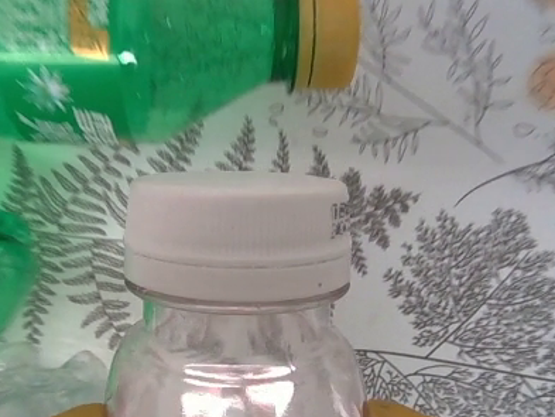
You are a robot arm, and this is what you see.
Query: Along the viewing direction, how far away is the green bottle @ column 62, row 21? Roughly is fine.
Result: Measured from the camera, the green bottle @ column 62, row 21 is 13 centimetres away.
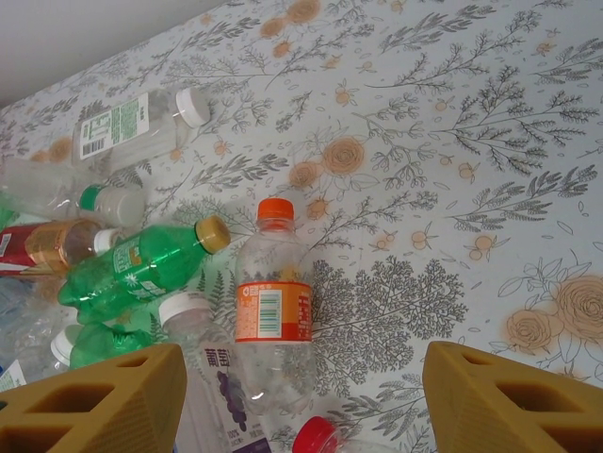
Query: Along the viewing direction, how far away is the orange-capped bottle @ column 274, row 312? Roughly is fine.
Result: Measured from the camera, the orange-capped bottle @ column 274, row 312 is 26 centimetres away.
